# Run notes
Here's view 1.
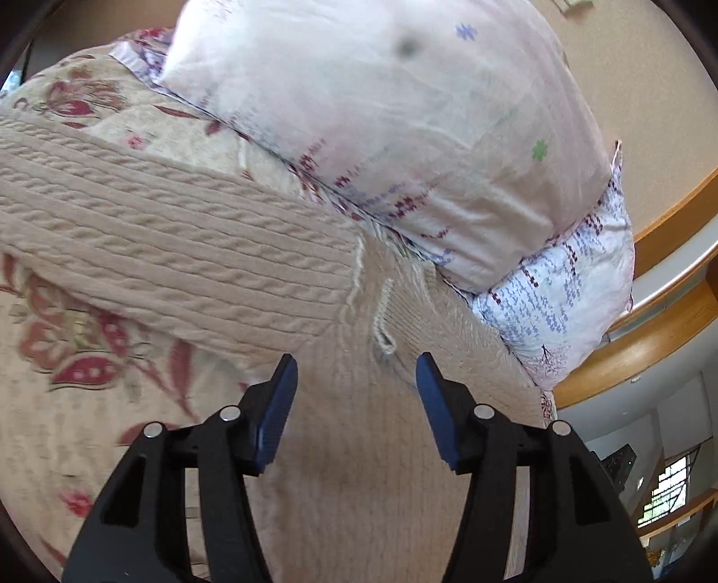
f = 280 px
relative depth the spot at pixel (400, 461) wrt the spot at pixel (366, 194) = -3.4 inches
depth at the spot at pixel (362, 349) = 7.8 inches
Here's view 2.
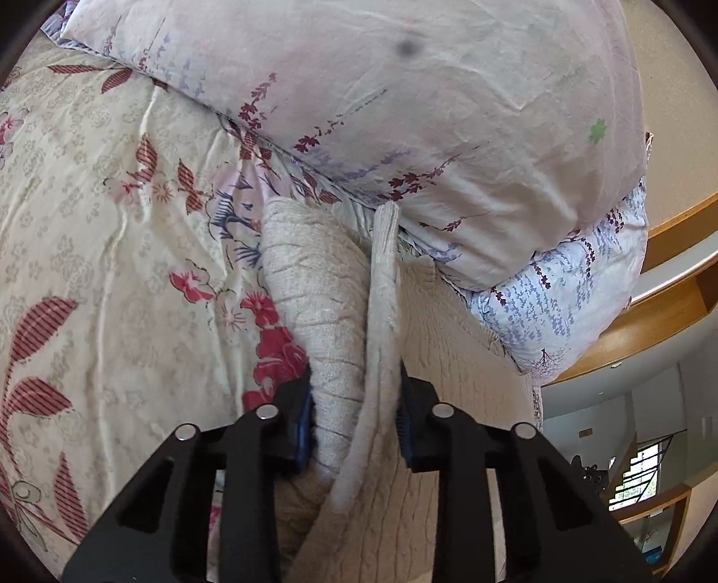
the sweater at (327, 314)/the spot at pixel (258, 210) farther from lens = the spot at pixel (258, 210)
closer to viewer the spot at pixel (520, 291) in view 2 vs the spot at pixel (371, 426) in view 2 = the spot at pixel (371, 426) in view 2
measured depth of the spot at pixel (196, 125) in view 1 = 7.1 inches
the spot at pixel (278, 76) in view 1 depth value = 6.3 inches
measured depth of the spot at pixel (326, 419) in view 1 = 5.8 inches
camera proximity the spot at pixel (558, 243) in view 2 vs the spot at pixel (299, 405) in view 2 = the spot at pixel (299, 405) in view 2
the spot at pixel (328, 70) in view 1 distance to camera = 6.2 inches
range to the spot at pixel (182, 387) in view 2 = 3.2 inches
